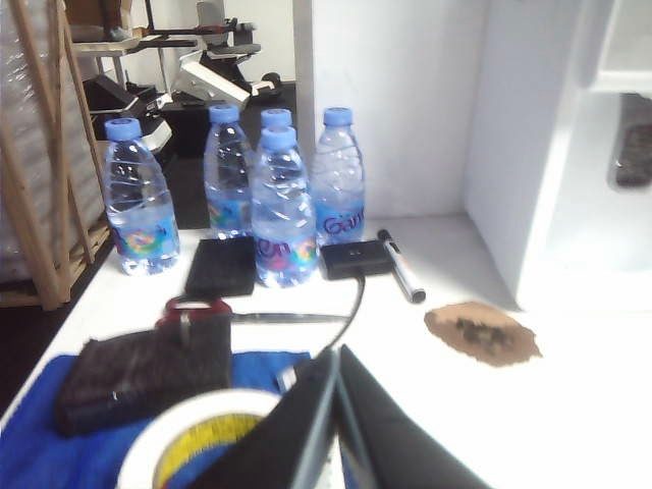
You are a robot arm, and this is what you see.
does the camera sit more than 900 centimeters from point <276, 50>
no

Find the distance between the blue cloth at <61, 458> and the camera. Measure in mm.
Close to 280 millimeters.

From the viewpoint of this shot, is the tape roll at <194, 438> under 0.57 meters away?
yes

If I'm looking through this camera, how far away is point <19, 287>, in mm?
I'd say 1791 millimeters.

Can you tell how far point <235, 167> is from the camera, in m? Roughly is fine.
It's roughly 0.52 meters from the lens.

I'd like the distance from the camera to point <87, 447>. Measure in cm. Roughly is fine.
Roughly 28 centimeters from the viewpoint.

